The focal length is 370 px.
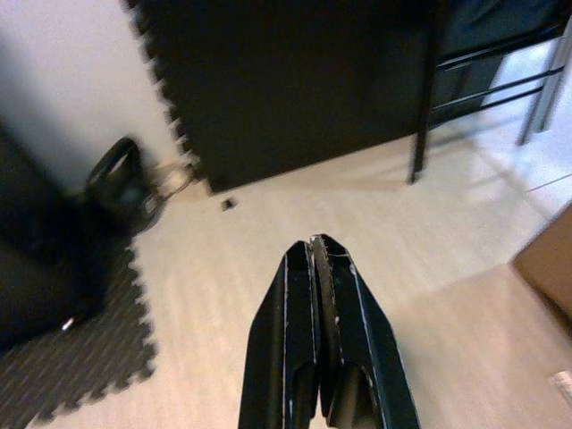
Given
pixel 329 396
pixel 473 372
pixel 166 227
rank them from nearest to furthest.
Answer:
pixel 329 396 < pixel 473 372 < pixel 166 227

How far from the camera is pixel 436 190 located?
1011mm

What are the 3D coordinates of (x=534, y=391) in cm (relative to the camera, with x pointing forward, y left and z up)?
(72.3, -48.4, -35.2)

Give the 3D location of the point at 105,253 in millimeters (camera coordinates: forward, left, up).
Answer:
(929, 467, -101)

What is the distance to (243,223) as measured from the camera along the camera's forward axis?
977mm

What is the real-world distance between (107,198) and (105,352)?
0.34 meters

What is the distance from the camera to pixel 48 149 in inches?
34.28

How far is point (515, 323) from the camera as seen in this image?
0.80 m

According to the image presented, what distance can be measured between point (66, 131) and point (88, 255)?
29.8 centimetres

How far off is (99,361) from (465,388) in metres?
0.77

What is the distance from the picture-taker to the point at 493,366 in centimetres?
75.3

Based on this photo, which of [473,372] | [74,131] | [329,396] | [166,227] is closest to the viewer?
[329,396]

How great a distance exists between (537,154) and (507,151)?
0.08 metres

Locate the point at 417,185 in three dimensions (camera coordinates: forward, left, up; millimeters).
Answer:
(1024, -360, 80)

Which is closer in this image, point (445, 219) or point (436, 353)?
point (436, 353)

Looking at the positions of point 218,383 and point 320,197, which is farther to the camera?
point 320,197

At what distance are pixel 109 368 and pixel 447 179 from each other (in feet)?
3.18

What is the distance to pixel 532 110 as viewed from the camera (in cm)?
102.1

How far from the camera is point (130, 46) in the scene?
77.6 cm

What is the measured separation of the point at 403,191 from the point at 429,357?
1.448ft

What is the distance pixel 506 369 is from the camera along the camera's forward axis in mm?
749

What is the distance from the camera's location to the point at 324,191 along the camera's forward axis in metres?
1.03

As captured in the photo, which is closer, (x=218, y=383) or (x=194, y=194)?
(x=218, y=383)
